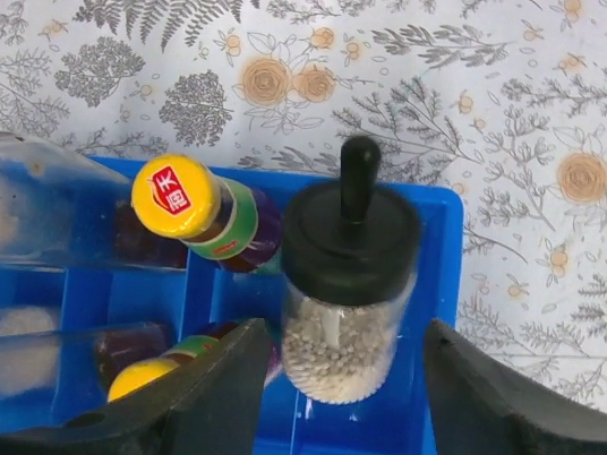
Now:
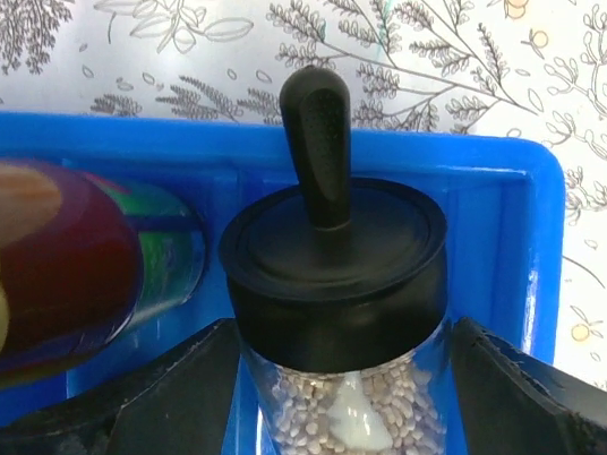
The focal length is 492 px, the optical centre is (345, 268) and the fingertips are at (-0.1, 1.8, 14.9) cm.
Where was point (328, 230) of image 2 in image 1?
[352, 223]
